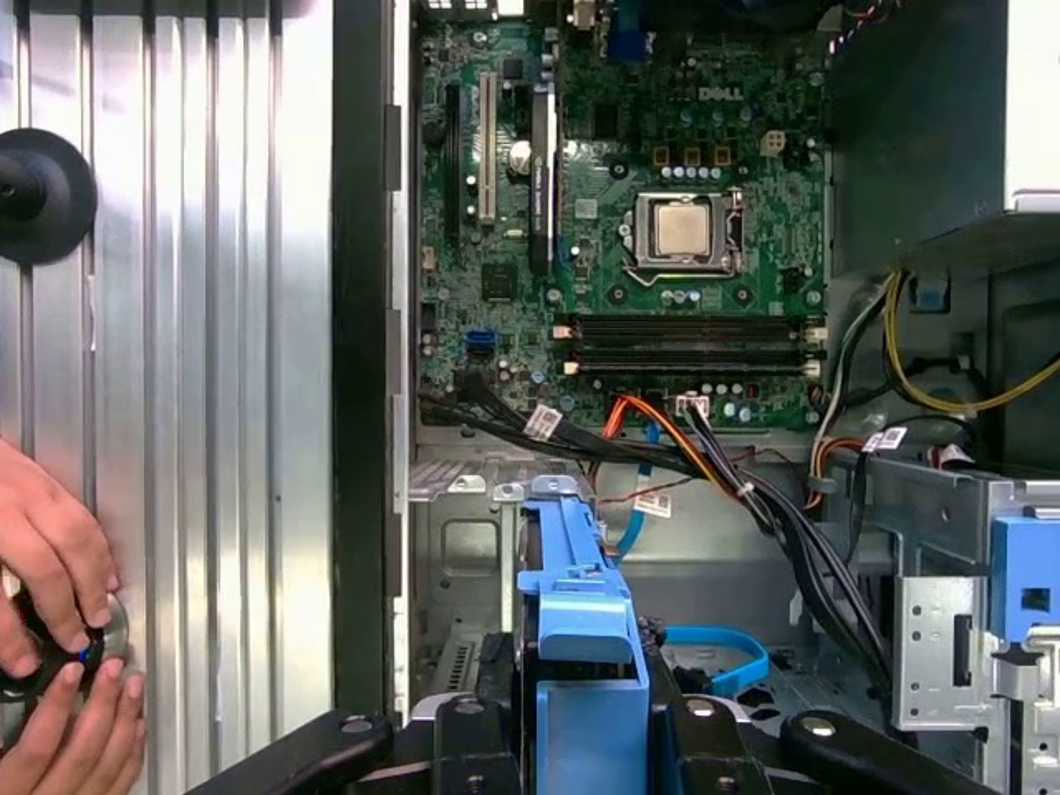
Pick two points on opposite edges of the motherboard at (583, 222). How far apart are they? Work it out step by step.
Actual size ≈ 24.2 cm
Opposite edges: (422, 220), (824, 226)
Size in pixels = √((824 − 422)² + (226 − 220)²) = 402 px
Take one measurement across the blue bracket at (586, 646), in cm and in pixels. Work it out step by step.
Actual size ≈ 1.9 cm
Opposite edges: (539, 651), (638, 642)
Size in pixels = √((638 − 539)² + (651 − 642)²) = 99 px
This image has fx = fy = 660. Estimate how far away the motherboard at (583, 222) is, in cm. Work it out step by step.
Depth = focal length × actual size / size in pixels = 660 × 24.2 / 402 = 39.7 cm
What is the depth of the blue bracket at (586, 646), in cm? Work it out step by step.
Depth = focal length × actual size / size in pixels = 660 × 1.9 / 99 = 12.7 cm
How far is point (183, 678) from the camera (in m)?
0.42
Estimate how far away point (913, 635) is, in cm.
25.2
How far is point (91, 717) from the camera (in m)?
0.39
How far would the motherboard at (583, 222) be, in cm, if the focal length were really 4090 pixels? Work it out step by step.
Depth = focal length × actual size / size in pixels = 4090 × 24.2 / 402 = 246.2 cm
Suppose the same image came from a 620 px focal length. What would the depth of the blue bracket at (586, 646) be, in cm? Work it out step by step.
Depth = focal length × actual size / size in pixels = 620 × 1.9 / 99 = 11.9 cm
